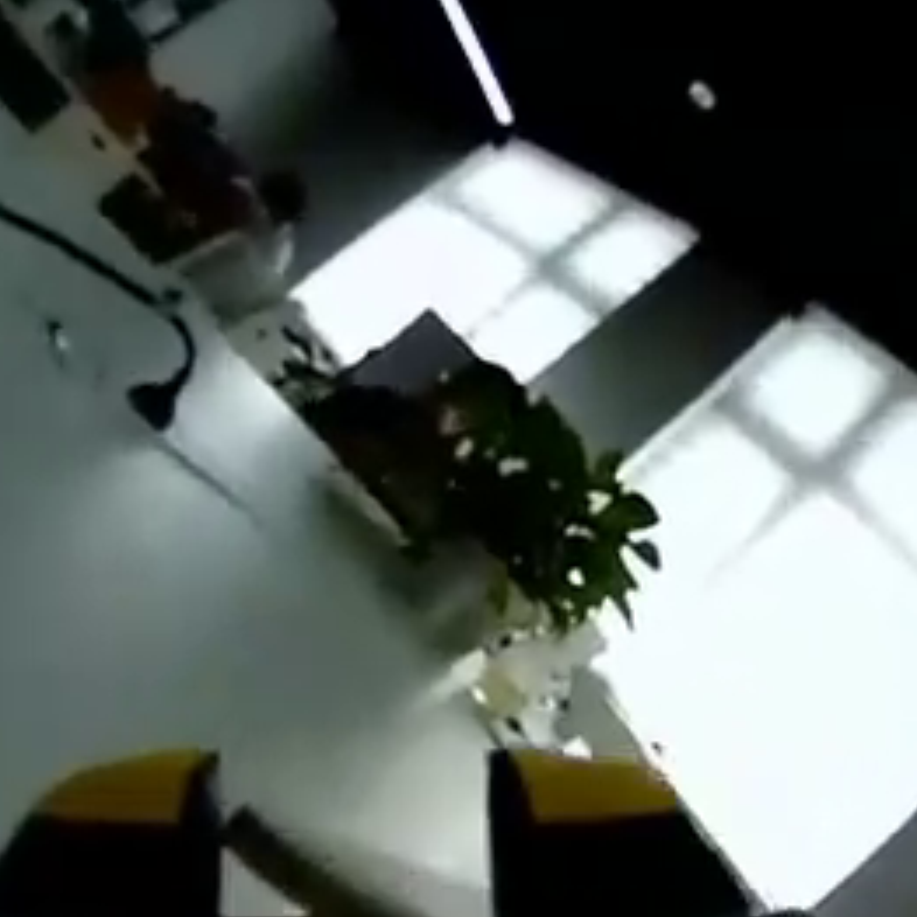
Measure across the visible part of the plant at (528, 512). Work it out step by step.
True span ≈ 20.6 cm
Opposite edges: (490, 556), (586, 449)
Span in pixels = √((586 - 490)² + (556 - 449)²) = 144 px
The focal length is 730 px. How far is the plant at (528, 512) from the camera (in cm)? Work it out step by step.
Distance = focal length · true span / span in pixels = 730 · 20.6 / 144 = 104.4 cm
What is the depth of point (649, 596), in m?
2.447
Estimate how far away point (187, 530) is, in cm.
40.4
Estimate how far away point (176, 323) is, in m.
0.455
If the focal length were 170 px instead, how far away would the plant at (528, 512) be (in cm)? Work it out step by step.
Distance = focal length · true span / span in pixels = 170 · 20.6 / 144 = 24.3 cm
